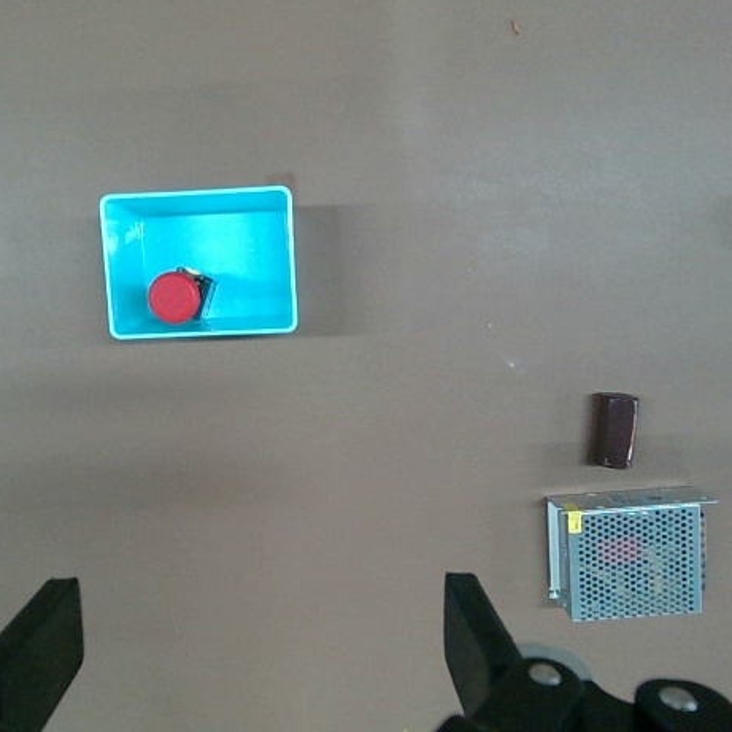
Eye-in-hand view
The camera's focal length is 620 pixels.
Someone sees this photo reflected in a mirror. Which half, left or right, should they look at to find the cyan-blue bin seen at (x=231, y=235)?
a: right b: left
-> a
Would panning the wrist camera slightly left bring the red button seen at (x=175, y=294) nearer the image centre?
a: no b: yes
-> b
